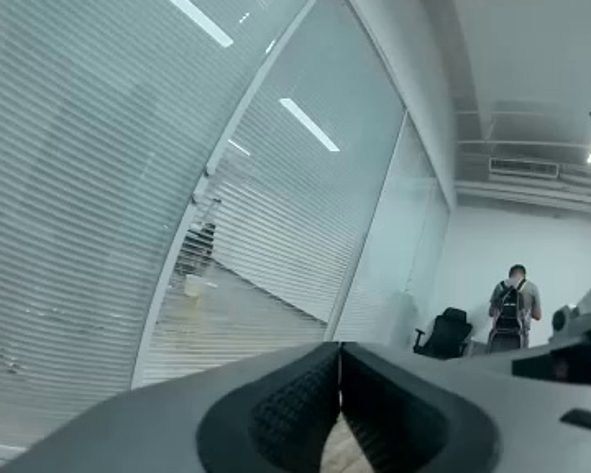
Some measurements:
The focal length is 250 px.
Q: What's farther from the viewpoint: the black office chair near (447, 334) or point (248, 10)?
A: the black office chair near (447, 334)
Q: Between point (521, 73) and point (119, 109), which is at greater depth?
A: Looks like point (521, 73).
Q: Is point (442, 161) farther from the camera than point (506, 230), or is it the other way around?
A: Point (506, 230) is more distant.
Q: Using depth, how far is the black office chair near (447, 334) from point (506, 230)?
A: Just about 1.82 m.
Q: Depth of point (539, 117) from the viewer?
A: 2.04 m, roughly.
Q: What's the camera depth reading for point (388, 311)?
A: I'd say 2.22 m.
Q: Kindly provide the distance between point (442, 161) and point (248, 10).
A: roughly 2.65 m
